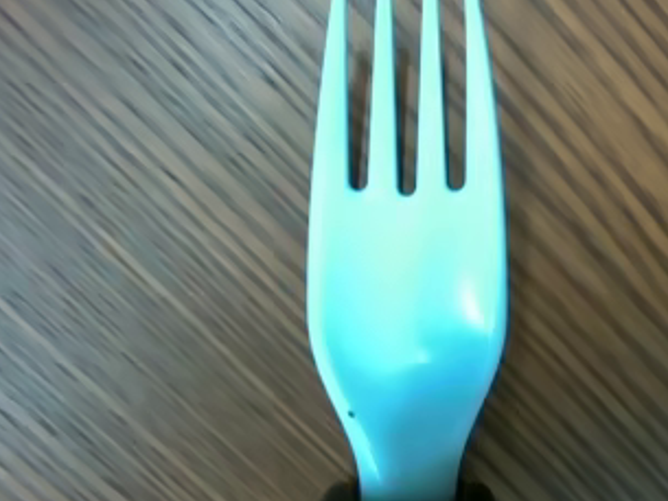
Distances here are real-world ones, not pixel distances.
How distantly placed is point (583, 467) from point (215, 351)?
53mm

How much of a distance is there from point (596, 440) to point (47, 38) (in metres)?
0.091

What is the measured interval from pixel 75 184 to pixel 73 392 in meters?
0.028

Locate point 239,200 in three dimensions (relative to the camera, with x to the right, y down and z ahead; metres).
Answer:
(-0.012, -0.007, 0.096)

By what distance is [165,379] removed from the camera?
0.099 metres

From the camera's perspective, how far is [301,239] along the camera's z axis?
0.096 m

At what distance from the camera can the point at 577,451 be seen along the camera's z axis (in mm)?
95

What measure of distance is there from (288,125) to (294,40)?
1.1 cm

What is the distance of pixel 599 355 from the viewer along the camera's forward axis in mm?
94

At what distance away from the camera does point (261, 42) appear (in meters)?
0.094

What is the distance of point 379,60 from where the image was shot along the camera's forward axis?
92 mm

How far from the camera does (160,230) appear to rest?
97 mm

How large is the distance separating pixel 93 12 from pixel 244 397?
54mm

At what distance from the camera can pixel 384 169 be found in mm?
92

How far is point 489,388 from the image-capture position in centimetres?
9.4

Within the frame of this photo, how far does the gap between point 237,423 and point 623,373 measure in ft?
0.175

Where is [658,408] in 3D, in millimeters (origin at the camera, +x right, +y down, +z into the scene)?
(45, 22, 93)

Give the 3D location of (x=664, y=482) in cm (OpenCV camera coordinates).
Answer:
(4.6, 3.3, 9.4)
